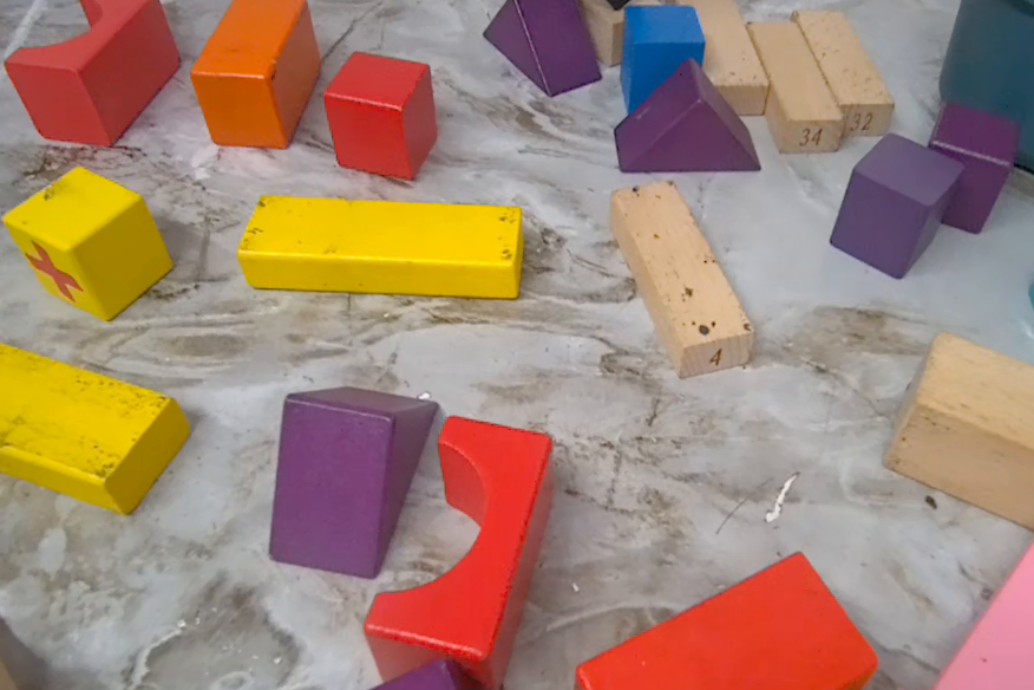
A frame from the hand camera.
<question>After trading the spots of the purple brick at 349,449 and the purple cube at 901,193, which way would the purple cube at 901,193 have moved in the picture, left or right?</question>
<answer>Left</answer>
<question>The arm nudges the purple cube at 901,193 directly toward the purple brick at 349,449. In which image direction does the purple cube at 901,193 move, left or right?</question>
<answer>Left</answer>
